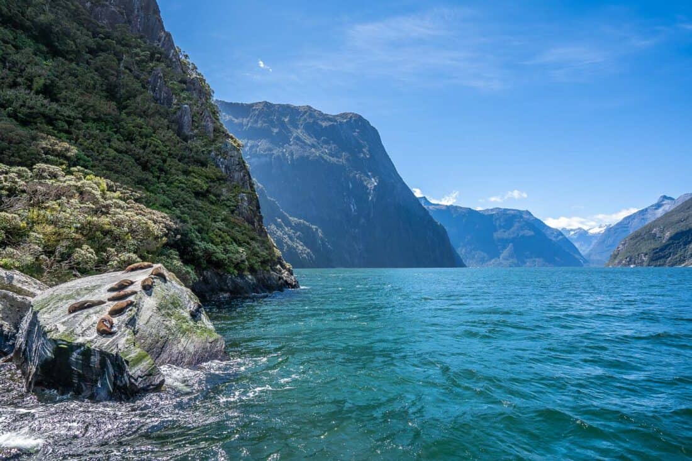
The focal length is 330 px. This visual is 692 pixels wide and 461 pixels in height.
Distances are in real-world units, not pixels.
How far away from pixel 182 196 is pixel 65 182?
42.1ft

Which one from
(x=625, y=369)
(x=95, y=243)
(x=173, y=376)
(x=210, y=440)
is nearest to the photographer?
(x=210, y=440)

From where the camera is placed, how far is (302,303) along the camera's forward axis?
101ft

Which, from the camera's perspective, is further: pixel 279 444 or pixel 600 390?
pixel 600 390

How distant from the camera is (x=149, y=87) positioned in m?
44.9

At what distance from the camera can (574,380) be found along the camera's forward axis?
39.6ft

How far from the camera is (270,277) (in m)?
38.5

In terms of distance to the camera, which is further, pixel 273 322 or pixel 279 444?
pixel 273 322

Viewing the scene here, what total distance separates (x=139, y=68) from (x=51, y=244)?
128 ft

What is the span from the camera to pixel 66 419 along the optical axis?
8.09m

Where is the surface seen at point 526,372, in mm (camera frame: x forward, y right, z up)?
(12828, 6962, -5473)

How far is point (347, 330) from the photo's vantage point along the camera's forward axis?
19.9 m

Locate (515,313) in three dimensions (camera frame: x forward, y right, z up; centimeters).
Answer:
(2698, 1373, -672)

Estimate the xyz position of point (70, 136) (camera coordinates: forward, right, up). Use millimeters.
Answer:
(29641, -24479, 8393)

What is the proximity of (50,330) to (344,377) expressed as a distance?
30.2 feet

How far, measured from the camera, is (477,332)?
64.7 ft

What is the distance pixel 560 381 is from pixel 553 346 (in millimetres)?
5580

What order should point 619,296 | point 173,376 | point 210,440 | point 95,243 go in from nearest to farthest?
point 210,440, point 173,376, point 95,243, point 619,296

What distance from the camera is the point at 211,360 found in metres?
12.9

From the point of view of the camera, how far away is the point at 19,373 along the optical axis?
33.6ft

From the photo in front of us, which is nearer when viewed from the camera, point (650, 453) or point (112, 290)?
point (650, 453)

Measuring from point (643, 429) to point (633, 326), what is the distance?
1723 centimetres

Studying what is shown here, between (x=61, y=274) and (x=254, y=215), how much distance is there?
2851 centimetres
